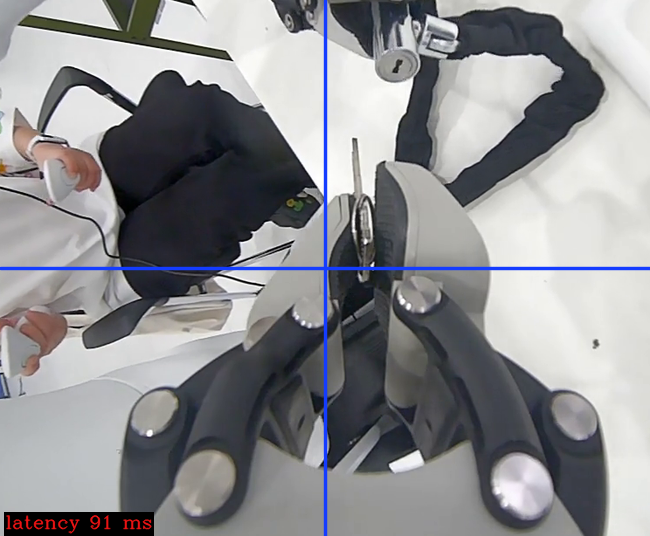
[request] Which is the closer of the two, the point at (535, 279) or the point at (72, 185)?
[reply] Pretty sure it's the point at (535, 279).
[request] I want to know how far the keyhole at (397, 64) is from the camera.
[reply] 17 centimetres, roughly.
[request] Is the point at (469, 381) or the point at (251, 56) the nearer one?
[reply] That's the point at (469, 381).
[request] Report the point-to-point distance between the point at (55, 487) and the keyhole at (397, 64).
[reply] The distance is about 34 centimetres.
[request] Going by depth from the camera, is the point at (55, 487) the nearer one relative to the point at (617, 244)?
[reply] no
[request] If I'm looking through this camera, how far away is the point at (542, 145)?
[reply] I'd estimate 24 centimetres.
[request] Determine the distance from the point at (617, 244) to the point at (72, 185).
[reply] Estimated: 88 centimetres.
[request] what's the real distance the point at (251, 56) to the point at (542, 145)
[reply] I get 36 centimetres.
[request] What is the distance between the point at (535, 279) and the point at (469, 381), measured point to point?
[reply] Best guess: 24 centimetres.
